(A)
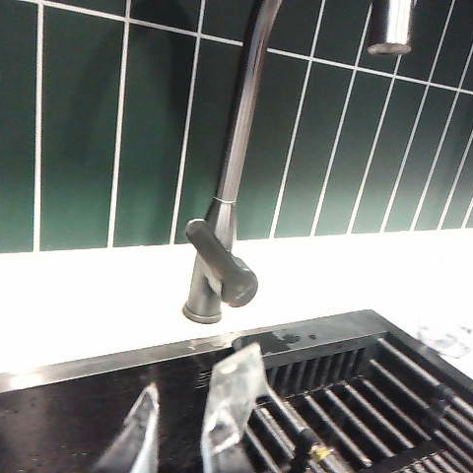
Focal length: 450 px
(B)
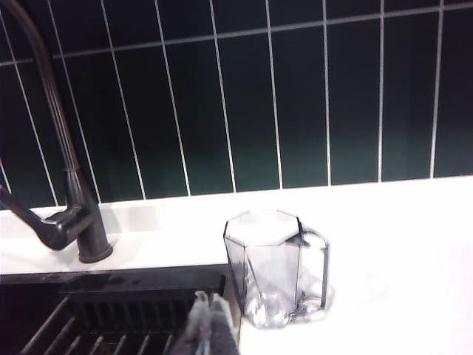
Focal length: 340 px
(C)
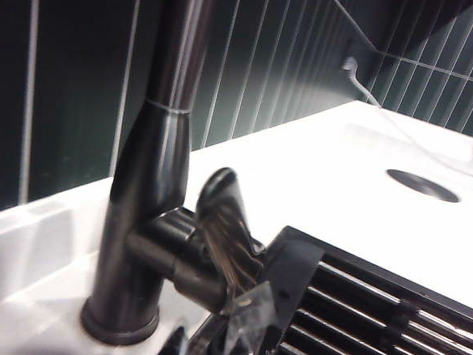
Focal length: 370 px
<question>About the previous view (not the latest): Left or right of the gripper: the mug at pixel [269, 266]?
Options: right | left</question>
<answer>right</answer>
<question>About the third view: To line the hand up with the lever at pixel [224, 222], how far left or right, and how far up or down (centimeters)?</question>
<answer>0.3 centimeters to the right; 1.2 centimeters up.</answer>
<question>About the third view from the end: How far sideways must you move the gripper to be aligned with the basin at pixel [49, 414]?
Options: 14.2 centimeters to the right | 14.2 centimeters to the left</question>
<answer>14.2 centimeters to the left</answer>
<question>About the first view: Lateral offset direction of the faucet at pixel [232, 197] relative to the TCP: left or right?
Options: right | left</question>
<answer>right</answer>
